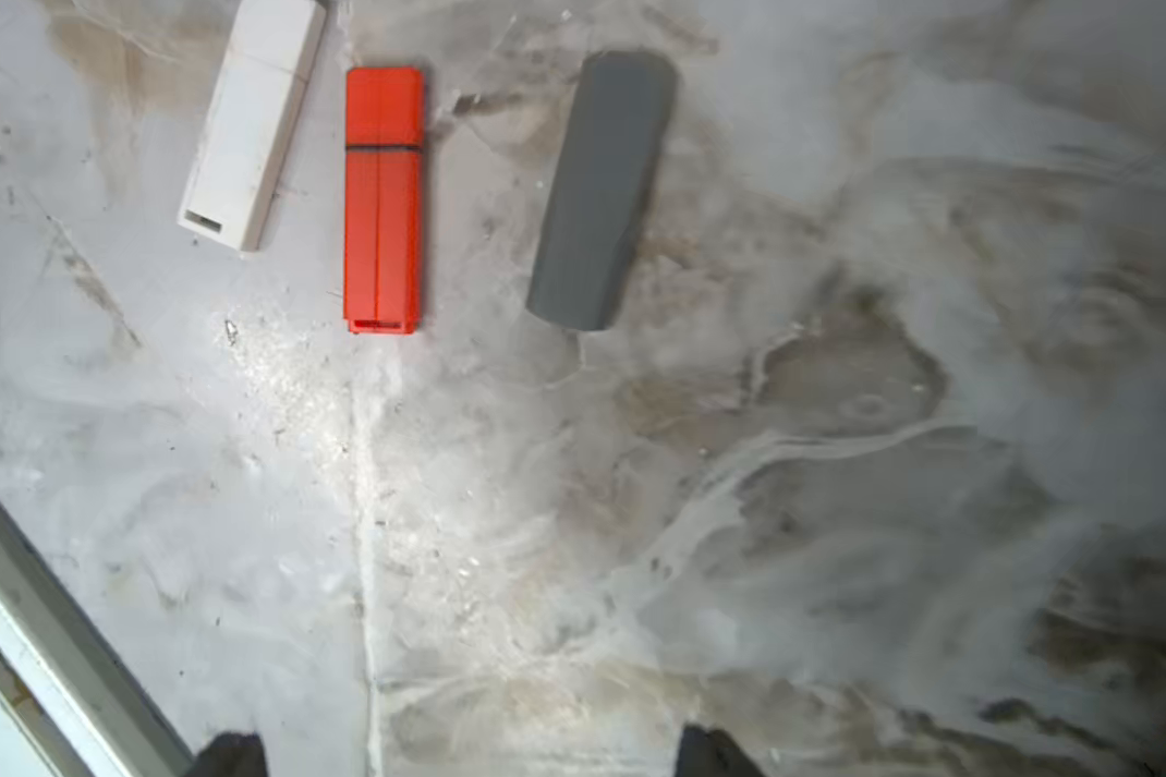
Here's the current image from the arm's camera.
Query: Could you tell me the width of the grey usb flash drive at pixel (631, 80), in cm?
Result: 2 centimeters
